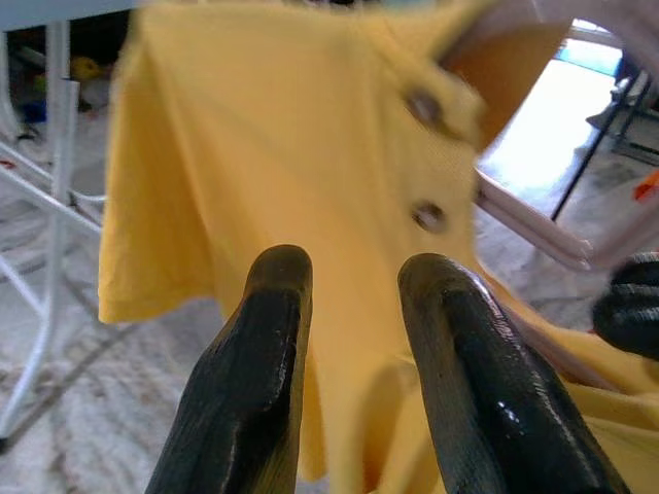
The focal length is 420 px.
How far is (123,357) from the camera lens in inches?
35.44

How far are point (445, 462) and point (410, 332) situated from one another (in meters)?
0.026

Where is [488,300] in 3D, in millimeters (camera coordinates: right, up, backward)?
(27, -9, -74)

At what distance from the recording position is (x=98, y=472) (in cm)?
73.9

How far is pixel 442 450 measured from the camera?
7.3 centimetres

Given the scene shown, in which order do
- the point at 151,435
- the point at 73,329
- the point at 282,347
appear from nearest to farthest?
the point at 282,347
the point at 151,435
the point at 73,329

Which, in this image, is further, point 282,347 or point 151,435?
point 151,435

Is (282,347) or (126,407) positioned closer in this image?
(282,347)

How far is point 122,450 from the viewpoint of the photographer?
0.768 metres

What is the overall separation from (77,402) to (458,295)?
38.12 inches

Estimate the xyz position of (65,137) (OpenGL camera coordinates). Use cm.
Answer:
(-44.0, 17.9, -68.0)

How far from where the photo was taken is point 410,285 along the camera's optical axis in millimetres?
89

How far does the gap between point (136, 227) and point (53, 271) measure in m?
0.623

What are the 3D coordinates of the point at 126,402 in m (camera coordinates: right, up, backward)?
(-0.416, -0.311, -0.831)

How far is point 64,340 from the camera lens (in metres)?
0.924

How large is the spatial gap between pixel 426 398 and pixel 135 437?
0.869m

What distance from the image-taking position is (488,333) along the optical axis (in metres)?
0.065

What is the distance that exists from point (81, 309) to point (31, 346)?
0.399ft

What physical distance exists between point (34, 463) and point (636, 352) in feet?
3.113

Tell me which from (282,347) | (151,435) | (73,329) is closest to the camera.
(282,347)

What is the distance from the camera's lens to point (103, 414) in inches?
31.97

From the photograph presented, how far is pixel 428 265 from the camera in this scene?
8.9 cm
